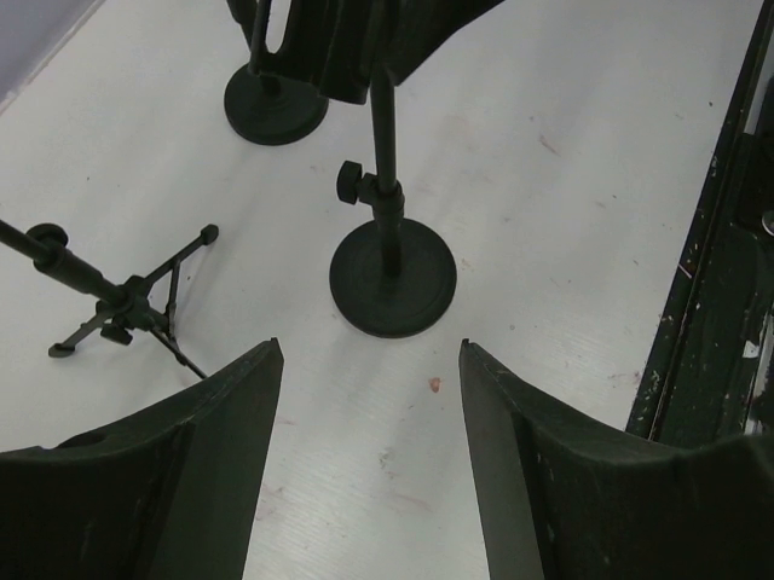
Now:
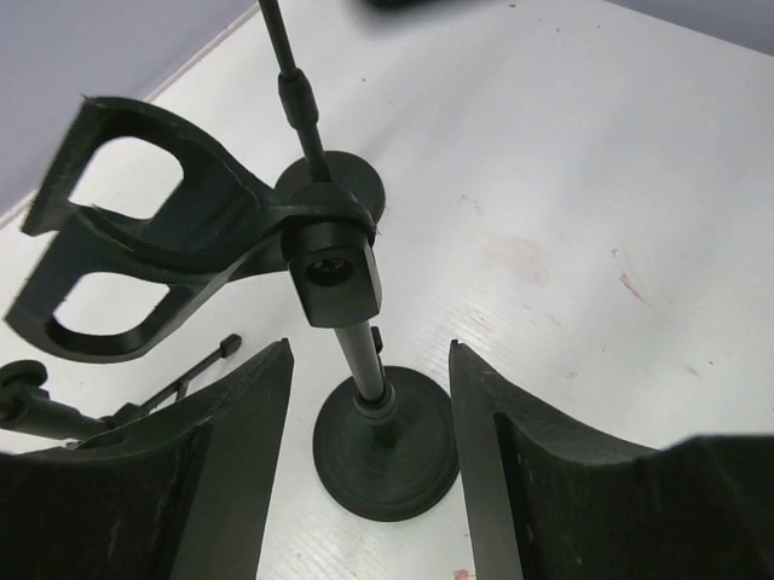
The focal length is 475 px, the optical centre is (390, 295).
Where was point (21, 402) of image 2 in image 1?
[56, 253]
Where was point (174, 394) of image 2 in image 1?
[169, 273]
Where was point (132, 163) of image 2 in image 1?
[77, 88]
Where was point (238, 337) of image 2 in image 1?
[216, 227]
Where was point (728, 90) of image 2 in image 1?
out of view
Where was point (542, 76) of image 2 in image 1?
out of view
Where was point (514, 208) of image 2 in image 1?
[444, 91]
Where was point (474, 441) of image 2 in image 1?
on the gripper
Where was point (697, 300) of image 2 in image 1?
[601, 149]
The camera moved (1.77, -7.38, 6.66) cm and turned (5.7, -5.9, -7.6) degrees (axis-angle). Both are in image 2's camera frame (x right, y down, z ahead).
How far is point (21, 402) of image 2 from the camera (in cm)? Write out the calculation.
In image 1: (56, 253)
Lens distortion: small
Without the rotation = (56, 253) rotated by (-5.7, 5.9, 7.6) degrees = (131, 264)
Disparity in y = 264 - 402 = -138 px
Pixels from centre = 264 - 295 = -31 px
Depth = (focal length · move down - pixels from centre · move ahead) / disparity = (475 · (-7.38) - (-31) · 6.66) / (-138) = (-3505.5 - (-206.46)) / (-138) = -3299.04 / (-138) = 23.9 cm
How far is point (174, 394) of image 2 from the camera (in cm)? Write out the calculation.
In image 1: (169, 273)
Lens distortion: small
Without the rotation = (169, 273) rotated by (-5.7, 5.9, 7.6) degrees = (228, 295)
Disparity in y = 295 - 394 = -99 px
Pixels from centre = 295 - 295 = 0 px
Depth = (focal length · move down - pixels from centre · move ahead) / disparity = (475 · (-7.38) - 0 · 6.66) / (-99) = (-3505.5 - 0) / (-99) = -3505.5 / (-99) = 35.4 cm
